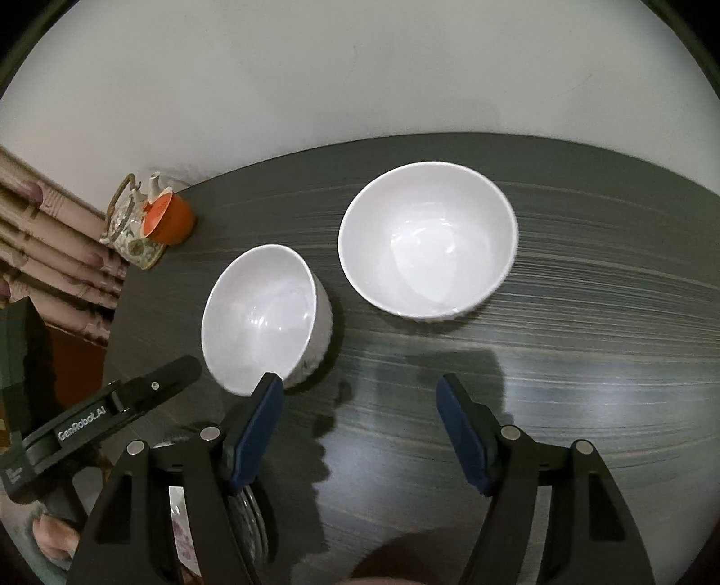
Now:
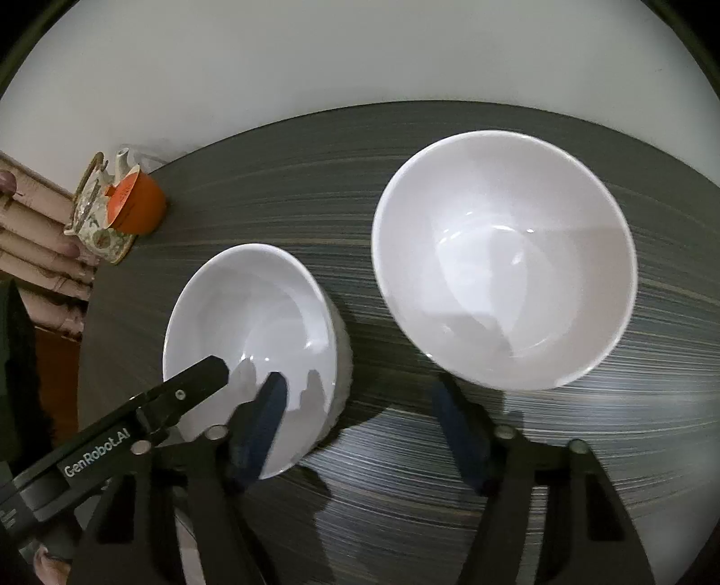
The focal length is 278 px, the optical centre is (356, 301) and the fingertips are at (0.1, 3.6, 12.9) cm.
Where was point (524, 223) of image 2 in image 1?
[453, 224]
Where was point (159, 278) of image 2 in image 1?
[188, 279]
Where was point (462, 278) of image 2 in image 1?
[409, 265]
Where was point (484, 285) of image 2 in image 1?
[426, 269]
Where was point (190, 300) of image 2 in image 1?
[220, 293]
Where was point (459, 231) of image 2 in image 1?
[406, 233]
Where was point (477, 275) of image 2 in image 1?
[421, 262]
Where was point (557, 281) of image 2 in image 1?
[479, 262]
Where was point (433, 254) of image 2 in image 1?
[387, 250]
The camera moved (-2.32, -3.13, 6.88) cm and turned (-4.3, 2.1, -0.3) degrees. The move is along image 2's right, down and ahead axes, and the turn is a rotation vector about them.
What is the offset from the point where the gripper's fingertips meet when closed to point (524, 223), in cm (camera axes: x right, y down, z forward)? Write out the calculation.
Same point in image 1: (453, 224)
Lens distortion: too large to triangulate
Depth ≈ 12.6 cm
Right of the camera ≈ 9.1 cm
Down from the camera ≈ -4.2 cm
Offset = (right, down, depth) - fingertips = (9.1, -4.2, 12.6) - (0.1, 3.6, 12.9) = (9.0, -7.8, -0.3) cm
Between the fingers? no
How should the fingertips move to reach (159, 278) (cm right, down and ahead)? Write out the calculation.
Same point in image 1: (188, 279)
Lens distortion: significant, but it mostly cancels in the depth
Corrected for the turn = (188, 279) rotated by (4.3, -2.1, 0.3) degrees = (172, 256)
Disparity in y = 256 - 278 = -22 px
Pixels from centre = 256 - 301 = -45 px
Depth = (focal length × move down - pixels from centre × move ahead) / disparity = (278 × (-3.13) - (-45) × 6.88) / (-22) = (-870.14 - (-309.6)) / (-22) = -560.54 / (-22) = 25.5 cm
Right of the camera ≈ -22.4 cm
Down from the camera ≈ -2.6 cm
Offset = (right, down, depth) - fingertips = (-22.4, -2.6, 25.5) - (0.1, 3.6, 12.9) = (-22.5, -6.2, 12.6) cm
Between the fingers? no
